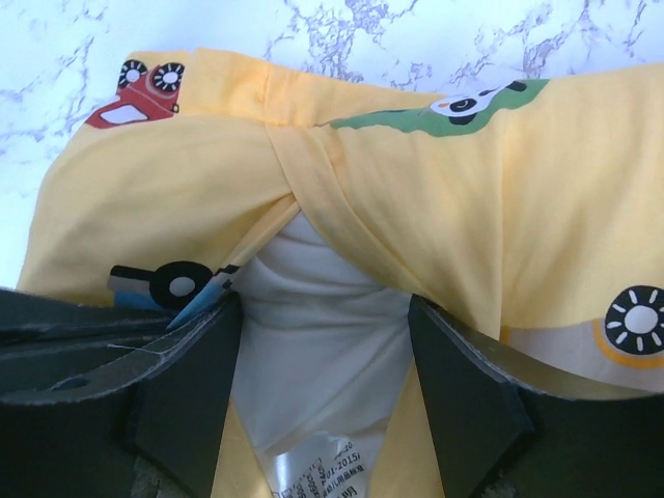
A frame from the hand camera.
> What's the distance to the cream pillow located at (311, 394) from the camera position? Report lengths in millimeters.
143 mm, roughly.
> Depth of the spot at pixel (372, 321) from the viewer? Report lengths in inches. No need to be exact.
Its depth is about 6 in.
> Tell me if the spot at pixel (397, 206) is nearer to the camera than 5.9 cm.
no
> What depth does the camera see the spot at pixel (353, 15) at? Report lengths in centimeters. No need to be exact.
About 22 cm from the camera.
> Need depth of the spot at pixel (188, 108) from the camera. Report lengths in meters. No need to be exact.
Its depth is about 0.17 m.
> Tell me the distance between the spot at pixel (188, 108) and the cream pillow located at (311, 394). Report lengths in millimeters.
It's about 123 mm.
